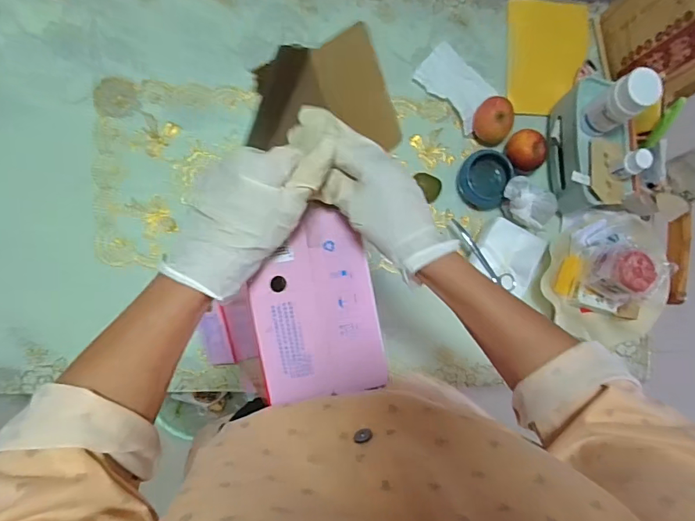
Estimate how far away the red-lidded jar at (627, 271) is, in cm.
73.5
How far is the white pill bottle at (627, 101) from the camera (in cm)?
64.6
